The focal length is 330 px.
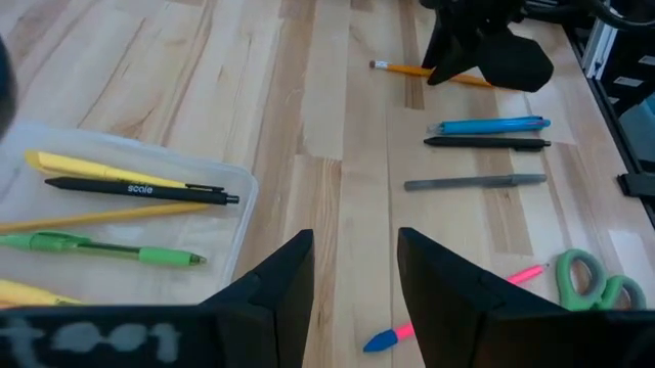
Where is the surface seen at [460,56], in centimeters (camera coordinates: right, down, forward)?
(13.0, -13.1, 32.9)

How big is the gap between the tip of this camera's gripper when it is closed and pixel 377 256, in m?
0.167

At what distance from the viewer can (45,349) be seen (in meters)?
0.036

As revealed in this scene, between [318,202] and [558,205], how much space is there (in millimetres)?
238

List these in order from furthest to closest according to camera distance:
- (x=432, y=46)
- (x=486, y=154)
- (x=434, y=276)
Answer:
(x=432, y=46), (x=486, y=154), (x=434, y=276)

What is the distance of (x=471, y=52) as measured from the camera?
0.315 metres

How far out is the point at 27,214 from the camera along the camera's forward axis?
0.787ft

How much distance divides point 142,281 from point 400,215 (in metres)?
0.207

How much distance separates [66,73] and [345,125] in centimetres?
27.0

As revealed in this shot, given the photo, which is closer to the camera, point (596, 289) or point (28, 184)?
point (28, 184)

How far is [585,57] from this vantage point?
444mm

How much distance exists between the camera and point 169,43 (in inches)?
13.74

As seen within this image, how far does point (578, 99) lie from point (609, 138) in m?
0.061

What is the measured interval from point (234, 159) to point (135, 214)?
0.089 metres

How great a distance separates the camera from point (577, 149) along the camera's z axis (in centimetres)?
36.6

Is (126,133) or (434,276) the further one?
(126,133)

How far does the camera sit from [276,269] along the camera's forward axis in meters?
0.076

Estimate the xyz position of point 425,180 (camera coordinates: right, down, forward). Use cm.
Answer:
(8.8, -0.6, 30.7)

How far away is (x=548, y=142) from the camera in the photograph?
0.354 m

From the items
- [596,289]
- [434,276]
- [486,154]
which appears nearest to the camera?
[434,276]

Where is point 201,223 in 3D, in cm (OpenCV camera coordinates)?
(-10.0, 2.8, 25.7)

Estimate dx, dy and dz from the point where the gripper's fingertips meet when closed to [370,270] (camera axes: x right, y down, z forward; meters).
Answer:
(0.023, 0.047, 0.154)

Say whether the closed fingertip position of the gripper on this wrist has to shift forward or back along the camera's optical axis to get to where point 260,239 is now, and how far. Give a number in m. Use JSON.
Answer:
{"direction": "forward", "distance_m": 0.152}

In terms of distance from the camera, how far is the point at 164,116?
30.4cm

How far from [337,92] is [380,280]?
199 millimetres

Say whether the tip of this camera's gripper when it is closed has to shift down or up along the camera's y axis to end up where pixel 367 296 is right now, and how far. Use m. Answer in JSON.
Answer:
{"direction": "down", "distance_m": 0.065}

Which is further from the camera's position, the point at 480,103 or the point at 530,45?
the point at 480,103
